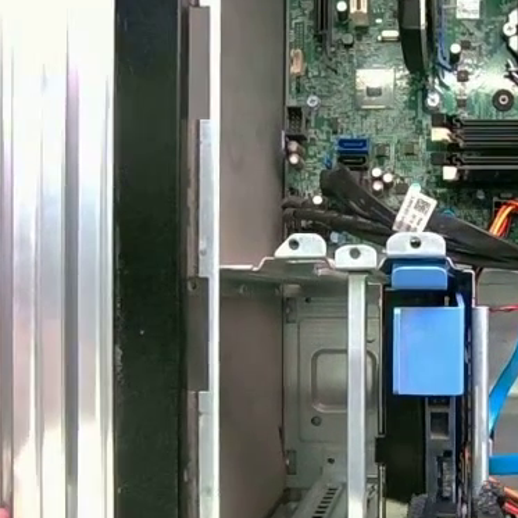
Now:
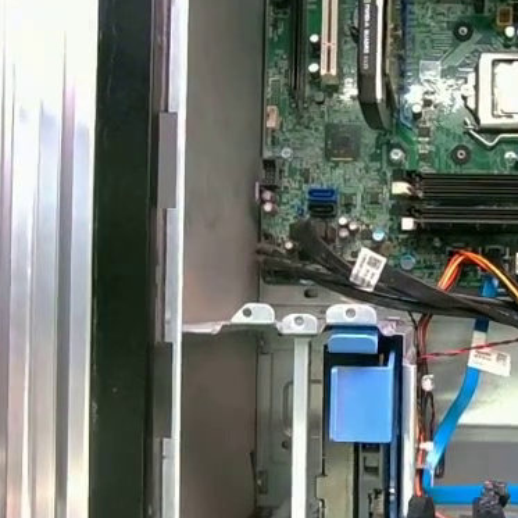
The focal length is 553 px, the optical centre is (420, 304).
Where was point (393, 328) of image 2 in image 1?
[459, 267]
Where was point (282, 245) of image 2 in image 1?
[310, 200]
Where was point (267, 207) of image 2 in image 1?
[293, 159]
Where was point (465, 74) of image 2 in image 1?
[507, 12]
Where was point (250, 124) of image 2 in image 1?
[273, 68]
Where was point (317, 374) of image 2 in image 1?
[374, 318]
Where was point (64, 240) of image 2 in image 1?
[71, 204]
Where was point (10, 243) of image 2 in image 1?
[12, 208]
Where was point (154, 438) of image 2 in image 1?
[189, 391]
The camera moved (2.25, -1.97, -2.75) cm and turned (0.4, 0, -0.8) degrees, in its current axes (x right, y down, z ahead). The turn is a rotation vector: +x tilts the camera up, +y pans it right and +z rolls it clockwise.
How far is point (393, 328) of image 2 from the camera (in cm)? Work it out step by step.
Same point in image 1: (459, 267)
Lens distortion: small
Without the rotation = (459, 267) rotated by (-0.4, 0, 0.8) degrees = (459, 271)
Disparity in x = 459 - 393 = 66 px
Pixels from centre = 459 - 420 = 39 px
Depth = (focal length × move right - pixels from centre × move ahead) / disparity = (553 × 2.25 - 39 × (-2.75)) / 66 = (1244.25 - (-107.25)) / 66 = 1351.5 / 66 = 20.5 cm
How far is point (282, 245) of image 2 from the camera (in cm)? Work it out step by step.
Same point in image 1: (310, 200)
Lens distortion: small
Without the rotation = (310, 200) rotated by (-0.4, 0, 0.8) degrees = (312, 202)
Disparity in y = 202 - 245 = -43 px
Pixels from centre = 202 - 304 = -102 px
Depth = (focal length × move down - pixels from centre × move ahead) / disparity = (553 × (-1.97) - (-102) × (-2.75)) / (-43) = (-1089.41 - 280.5) / (-43) = -1369.91 / (-43) = 31.9 cm
